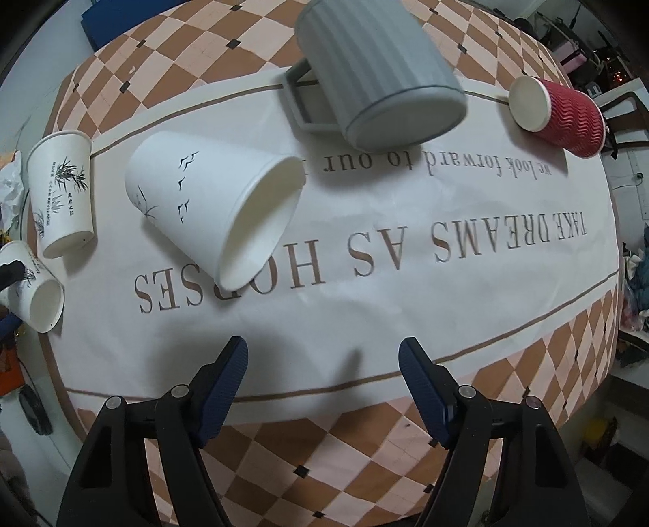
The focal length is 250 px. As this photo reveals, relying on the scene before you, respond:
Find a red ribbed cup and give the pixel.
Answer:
[559,111]

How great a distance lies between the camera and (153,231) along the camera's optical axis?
14.5 centimetres

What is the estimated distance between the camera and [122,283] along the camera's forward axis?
14.5 centimetres

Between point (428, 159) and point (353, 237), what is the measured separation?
3.26 inches

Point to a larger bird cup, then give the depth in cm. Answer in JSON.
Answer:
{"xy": [214, 206], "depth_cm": 8.1}

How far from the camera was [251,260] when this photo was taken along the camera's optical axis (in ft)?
0.449

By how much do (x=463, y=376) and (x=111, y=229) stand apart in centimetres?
30.6

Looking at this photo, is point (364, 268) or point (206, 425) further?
point (364, 268)

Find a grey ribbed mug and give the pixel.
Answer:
[376, 77]

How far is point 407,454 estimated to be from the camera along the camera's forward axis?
17.5 cm

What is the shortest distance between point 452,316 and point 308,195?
0.132 metres

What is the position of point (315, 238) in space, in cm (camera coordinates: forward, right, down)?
(15.5, -0.5, -2.3)

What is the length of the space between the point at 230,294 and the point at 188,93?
164mm

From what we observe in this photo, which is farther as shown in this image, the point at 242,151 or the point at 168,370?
the point at 168,370

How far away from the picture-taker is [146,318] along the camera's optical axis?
14.9 centimetres

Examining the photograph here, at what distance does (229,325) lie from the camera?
6.06 inches

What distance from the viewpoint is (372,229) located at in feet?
0.515

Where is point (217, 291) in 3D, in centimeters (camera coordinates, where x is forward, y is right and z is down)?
(15.2, -6.8, 1.0)

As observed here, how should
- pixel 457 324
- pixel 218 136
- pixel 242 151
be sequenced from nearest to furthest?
pixel 242 151
pixel 218 136
pixel 457 324

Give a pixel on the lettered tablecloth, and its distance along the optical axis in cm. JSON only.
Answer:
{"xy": [447, 284], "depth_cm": 16.3}

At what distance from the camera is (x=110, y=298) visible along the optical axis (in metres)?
0.145
